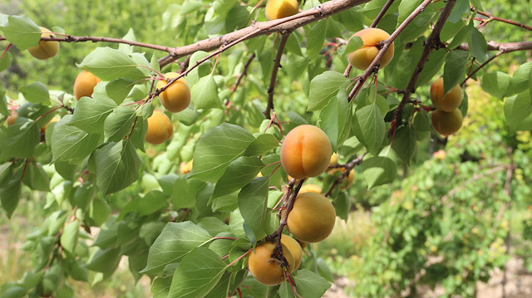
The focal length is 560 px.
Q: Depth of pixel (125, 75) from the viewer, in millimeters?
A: 593 mm
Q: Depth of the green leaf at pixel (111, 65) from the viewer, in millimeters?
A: 583 mm
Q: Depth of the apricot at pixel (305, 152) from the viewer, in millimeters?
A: 497 mm
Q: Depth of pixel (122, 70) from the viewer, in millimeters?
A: 589 mm
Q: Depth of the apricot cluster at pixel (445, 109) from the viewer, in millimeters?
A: 741 mm
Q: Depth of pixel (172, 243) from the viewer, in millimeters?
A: 547 mm
